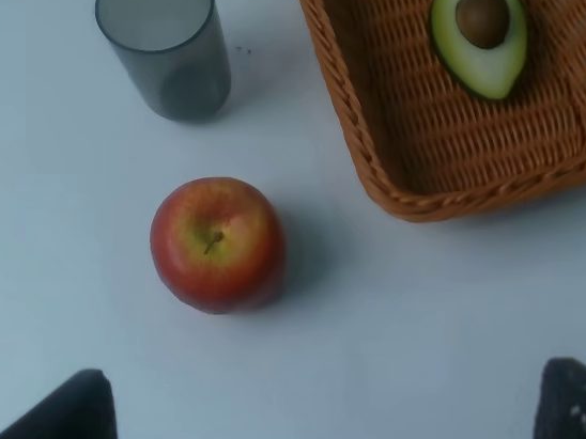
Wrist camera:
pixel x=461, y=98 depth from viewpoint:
0.45 m.
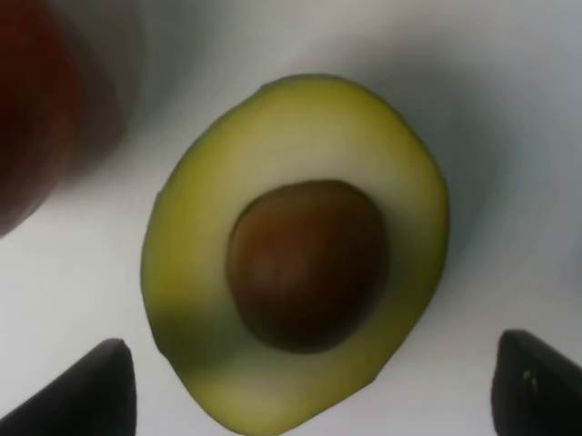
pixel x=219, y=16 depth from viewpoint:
0.15 m.
